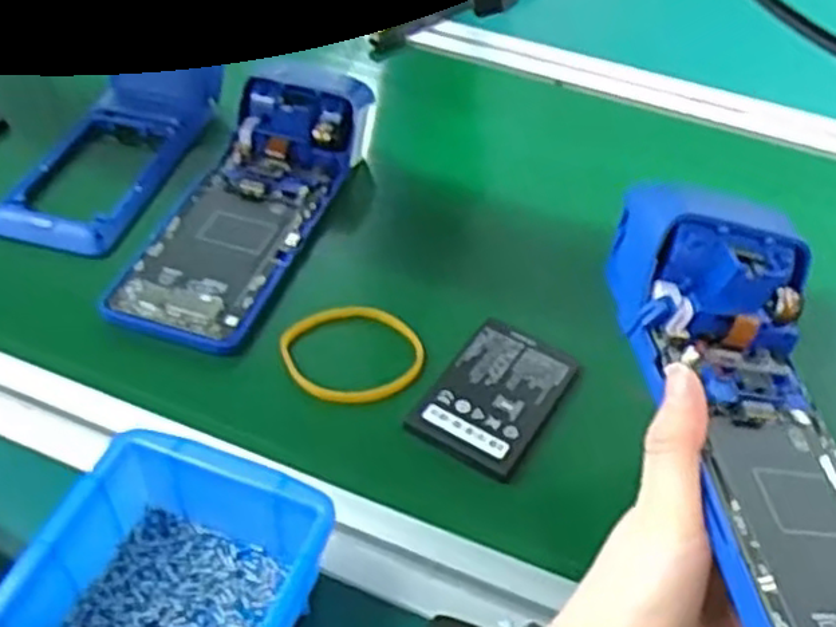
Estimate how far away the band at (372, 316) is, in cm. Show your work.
Endpoints: (278, 353), (425, 353)
Real span ~ 7.9 cm
Span in pixels = 425 - 278 = 147 px
Focal length ~ 870 px
Distance from the camera = focal length * real span / span in pixels = 870 * 7.9 / 147 = 46.8 cm
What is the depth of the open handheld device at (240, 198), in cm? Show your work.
Endpoints: (337, 72), (162, 337)
Real span ~ 19.4 cm
Span in pixels = sqrt((337 - 162)**2 + (337 - 72)**2) = 318 px
Distance from the camera = focal length * real span / span in pixels = 870 * 19.4 / 318 = 53.1 cm
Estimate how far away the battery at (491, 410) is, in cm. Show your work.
Endpoints: (531, 337), (454, 454)
Real span ~ 7.3 cm
Span in pixels = sqrt((531 - 454)**2 + (454 - 337)**2) = 140 px
Distance from the camera = focal length * real span / span in pixels = 870 * 7.3 / 140 = 45.4 cm
